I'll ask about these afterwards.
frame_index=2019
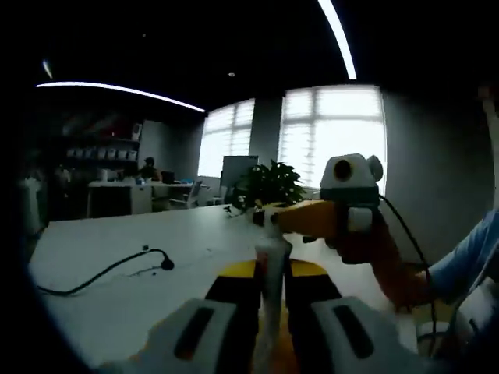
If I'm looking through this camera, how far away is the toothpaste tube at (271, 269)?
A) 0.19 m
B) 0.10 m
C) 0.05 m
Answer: B
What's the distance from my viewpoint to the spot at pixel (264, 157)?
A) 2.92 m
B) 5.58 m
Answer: A
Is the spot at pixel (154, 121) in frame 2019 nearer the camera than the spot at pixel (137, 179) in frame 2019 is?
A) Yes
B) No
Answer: B
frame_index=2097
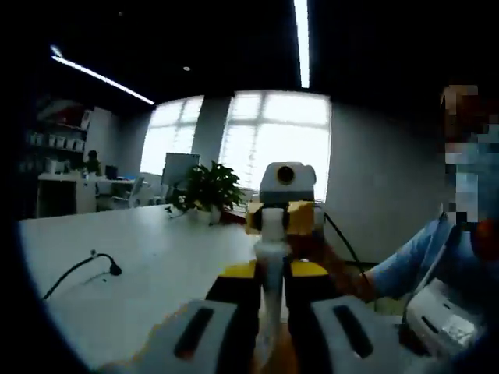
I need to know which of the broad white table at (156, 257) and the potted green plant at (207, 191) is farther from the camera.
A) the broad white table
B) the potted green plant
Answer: B
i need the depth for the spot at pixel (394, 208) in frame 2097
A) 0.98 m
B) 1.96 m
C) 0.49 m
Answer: B
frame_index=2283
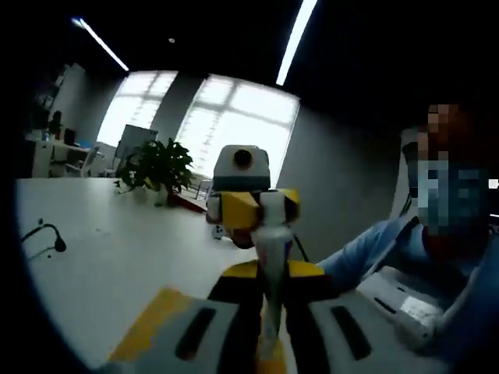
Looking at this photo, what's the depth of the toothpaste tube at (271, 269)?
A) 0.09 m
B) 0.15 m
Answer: A
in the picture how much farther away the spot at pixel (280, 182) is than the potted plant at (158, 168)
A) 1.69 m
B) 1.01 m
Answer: A
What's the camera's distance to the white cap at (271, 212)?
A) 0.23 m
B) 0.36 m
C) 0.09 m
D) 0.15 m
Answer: C
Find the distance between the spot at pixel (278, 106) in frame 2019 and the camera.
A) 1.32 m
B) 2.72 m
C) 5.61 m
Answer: B
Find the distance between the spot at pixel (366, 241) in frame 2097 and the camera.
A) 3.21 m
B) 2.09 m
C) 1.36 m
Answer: B
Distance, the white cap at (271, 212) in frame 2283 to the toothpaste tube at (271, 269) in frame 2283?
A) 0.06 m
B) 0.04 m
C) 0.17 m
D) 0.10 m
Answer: B
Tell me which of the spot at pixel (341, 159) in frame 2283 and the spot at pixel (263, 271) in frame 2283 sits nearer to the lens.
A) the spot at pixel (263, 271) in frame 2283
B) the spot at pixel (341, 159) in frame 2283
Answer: A
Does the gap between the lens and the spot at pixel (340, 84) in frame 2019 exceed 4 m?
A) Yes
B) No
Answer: B
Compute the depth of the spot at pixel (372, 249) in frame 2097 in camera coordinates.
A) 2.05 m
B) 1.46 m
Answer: A
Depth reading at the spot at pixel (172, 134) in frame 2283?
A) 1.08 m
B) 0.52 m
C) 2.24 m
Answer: C
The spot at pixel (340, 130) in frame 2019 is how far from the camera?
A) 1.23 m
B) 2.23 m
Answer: B
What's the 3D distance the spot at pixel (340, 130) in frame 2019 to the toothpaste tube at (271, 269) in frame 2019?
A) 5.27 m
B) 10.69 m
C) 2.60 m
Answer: C
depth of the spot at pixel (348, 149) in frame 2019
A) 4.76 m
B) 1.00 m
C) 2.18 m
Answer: C
